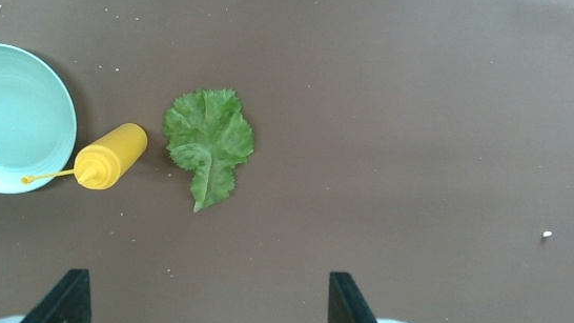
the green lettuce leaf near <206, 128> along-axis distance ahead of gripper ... 382 millimetres.
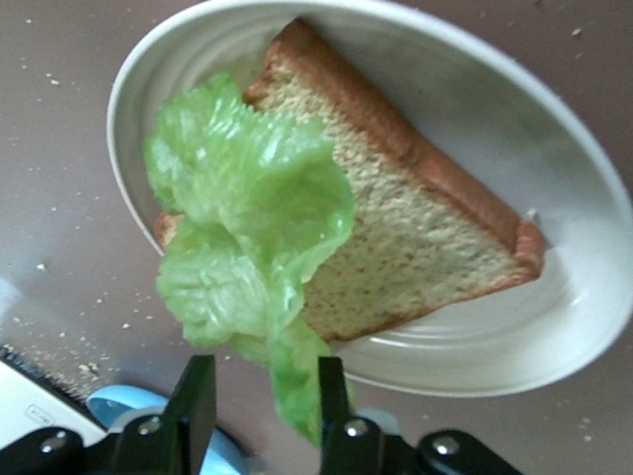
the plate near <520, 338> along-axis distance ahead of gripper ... 41 millimetres.
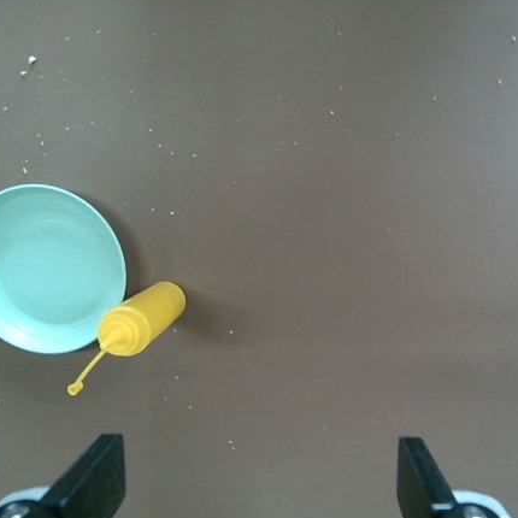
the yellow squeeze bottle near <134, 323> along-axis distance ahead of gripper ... 251 millimetres.
